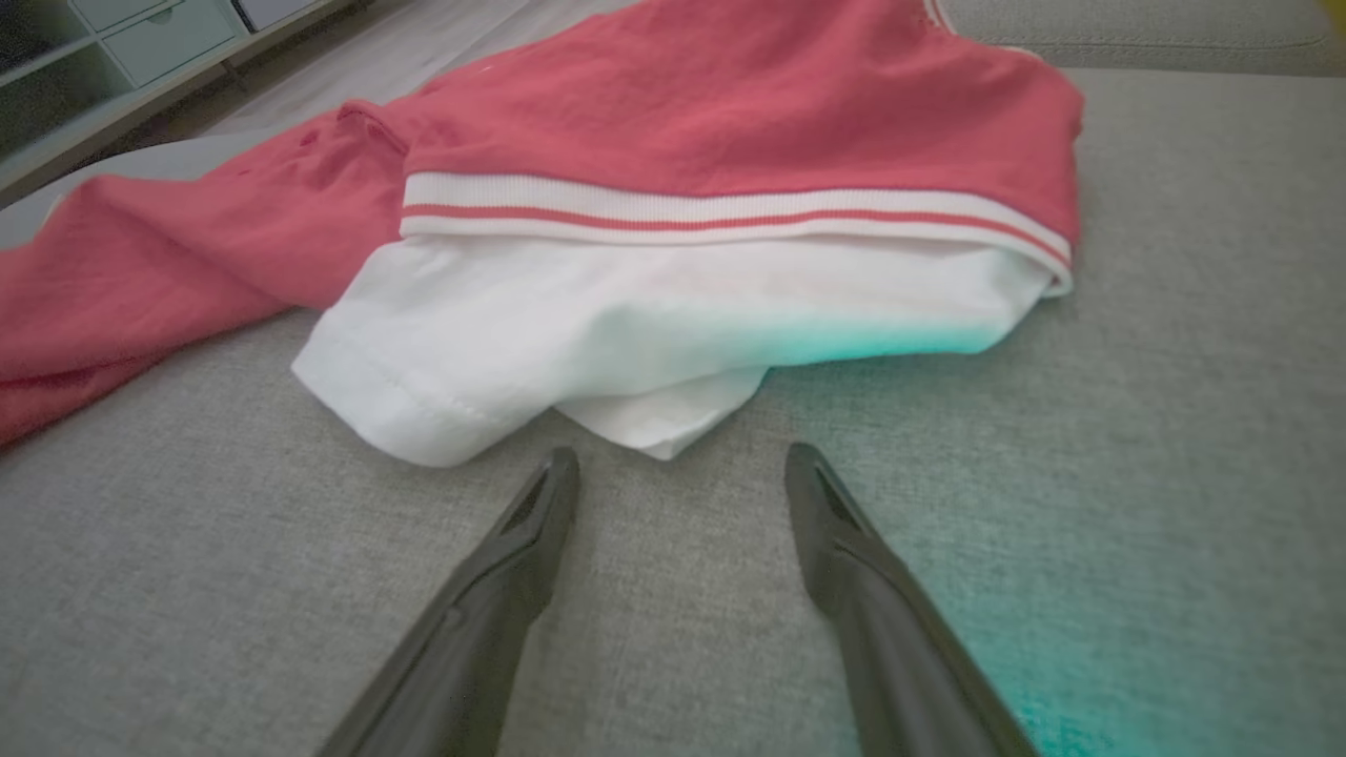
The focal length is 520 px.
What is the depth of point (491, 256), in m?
0.133
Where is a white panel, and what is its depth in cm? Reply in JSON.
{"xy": [632, 336], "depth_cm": 10.0}
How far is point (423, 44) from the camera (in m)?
1.770
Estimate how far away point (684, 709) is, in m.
0.079
